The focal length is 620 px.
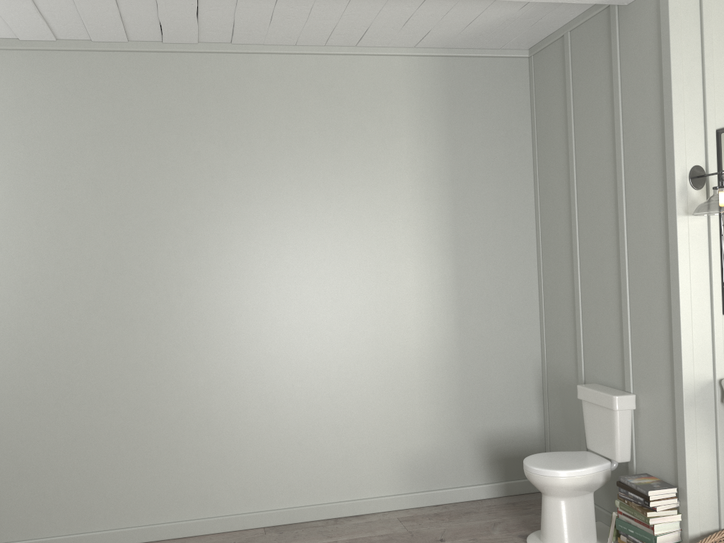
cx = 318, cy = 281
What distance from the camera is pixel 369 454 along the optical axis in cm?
375

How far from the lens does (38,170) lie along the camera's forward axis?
337 cm

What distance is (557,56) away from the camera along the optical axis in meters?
3.62

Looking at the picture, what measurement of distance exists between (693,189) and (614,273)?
0.58 metres

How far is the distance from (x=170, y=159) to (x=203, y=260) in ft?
1.95

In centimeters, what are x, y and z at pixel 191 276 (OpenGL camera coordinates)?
(-72, 3, -353)

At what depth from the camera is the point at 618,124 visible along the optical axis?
3120mm

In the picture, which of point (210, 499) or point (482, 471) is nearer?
point (210, 499)

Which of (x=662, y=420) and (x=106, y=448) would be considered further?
(x=106, y=448)

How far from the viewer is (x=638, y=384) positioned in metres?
3.09

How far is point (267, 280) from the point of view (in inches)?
142

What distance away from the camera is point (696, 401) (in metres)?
2.82

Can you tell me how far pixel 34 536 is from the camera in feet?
11.1

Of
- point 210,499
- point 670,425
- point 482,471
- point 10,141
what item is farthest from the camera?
point 482,471

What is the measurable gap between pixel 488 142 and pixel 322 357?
1672 mm

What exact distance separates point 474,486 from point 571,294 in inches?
51.9

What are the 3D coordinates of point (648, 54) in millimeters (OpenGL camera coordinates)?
(1536, 1052, -2903)

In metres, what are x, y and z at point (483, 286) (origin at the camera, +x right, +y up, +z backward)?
(1.03, -0.03, -3.87)

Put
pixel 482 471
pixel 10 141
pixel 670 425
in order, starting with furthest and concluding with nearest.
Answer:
pixel 482 471 > pixel 10 141 > pixel 670 425

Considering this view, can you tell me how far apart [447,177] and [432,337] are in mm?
981

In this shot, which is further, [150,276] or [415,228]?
[415,228]

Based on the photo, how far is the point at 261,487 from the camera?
3625mm

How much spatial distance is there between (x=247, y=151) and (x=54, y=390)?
5.57ft
